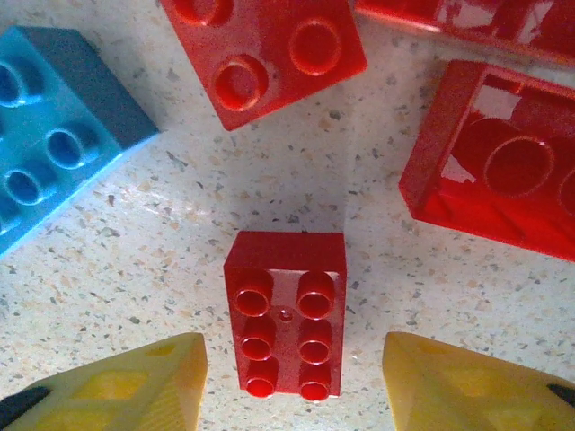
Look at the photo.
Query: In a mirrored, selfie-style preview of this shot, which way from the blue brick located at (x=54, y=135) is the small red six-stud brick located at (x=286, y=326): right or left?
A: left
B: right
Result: A
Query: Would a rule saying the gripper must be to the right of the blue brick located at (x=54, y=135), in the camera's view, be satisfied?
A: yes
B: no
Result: A
